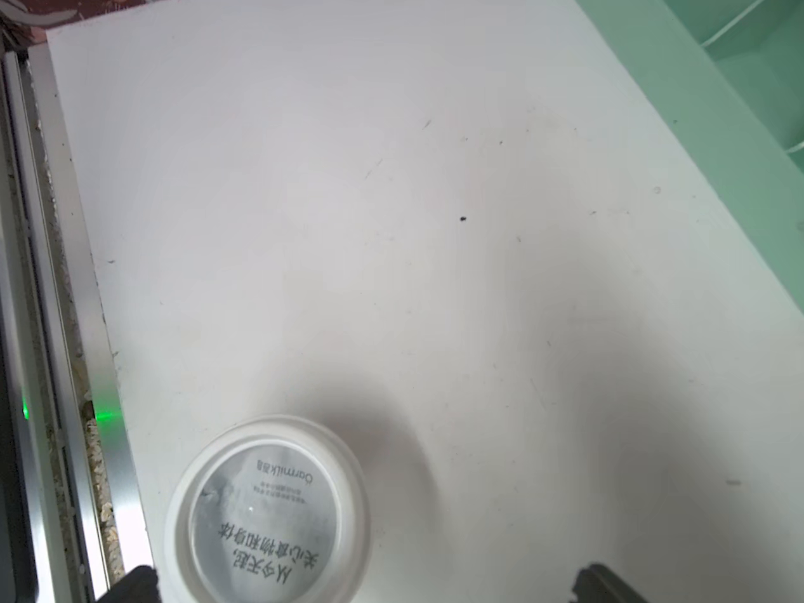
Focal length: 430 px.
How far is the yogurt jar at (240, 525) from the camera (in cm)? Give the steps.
Physical span: about 6.7 cm
Opposite edges: (169, 510), (367, 552)
Apparent span = sqrt((367 - 169)^2 + (552 - 510)^2) = 202 px
Distance = focal length * physical span / apparent span = 430 * 6.7 / 202 = 14.3 cm
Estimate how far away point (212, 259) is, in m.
0.253
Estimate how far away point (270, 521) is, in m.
0.144
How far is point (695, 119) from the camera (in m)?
0.278
